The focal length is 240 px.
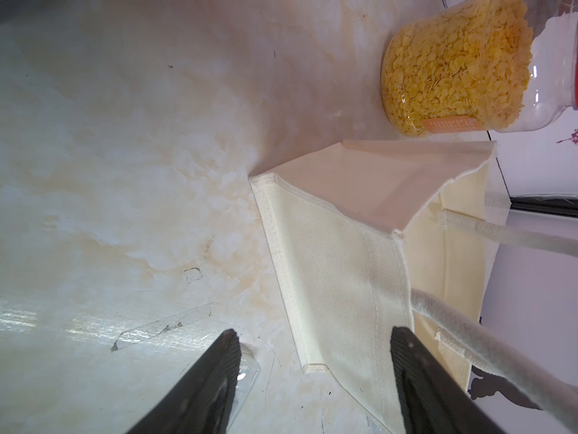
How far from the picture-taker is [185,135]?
19.0cm

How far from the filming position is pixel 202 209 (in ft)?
0.676

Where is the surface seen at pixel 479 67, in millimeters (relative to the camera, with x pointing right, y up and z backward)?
(182, 134, -211)

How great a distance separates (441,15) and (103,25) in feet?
1.010

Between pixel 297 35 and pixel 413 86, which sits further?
pixel 413 86

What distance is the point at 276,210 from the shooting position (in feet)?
0.729

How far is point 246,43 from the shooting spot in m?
0.202

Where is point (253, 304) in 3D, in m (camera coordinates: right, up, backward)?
(-0.034, -0.081, -0.247)

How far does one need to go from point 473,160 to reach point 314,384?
11.88 inches

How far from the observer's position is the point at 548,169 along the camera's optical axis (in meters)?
0.583

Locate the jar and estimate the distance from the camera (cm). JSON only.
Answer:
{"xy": [462, 67], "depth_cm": 21.9}

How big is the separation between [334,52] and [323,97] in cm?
4.7

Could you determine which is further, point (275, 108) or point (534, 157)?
point (534, 157)

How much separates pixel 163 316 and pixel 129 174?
105 mm

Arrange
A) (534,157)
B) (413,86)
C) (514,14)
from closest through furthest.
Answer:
(514,14)
(413,86)
(534,157)

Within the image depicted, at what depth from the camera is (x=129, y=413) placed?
203 millimetres

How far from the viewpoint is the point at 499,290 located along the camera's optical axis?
701 millimetres

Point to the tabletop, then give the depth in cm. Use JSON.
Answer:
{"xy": [94, 169], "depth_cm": 16.6}

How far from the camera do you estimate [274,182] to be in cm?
20.4

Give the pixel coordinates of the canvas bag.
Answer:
(341, 263)
